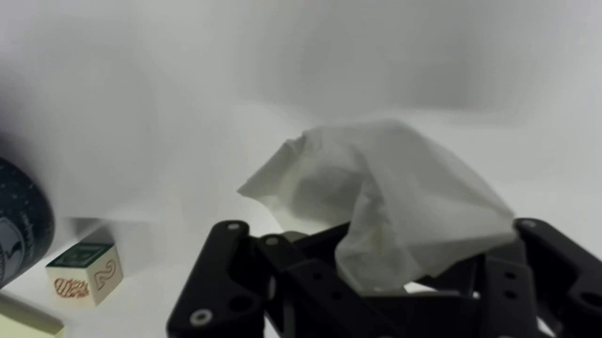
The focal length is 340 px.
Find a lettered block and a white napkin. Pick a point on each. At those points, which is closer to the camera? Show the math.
Lettered block: pixel (85, 274), depth: about 22.3 cm
White napkin: pixel (413, 173), depth: about 13.5 cm
Depths: 13.5 < 22.3
Closer: white napkin
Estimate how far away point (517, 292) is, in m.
0.082
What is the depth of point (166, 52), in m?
0.197
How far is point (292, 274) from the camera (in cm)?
9.1
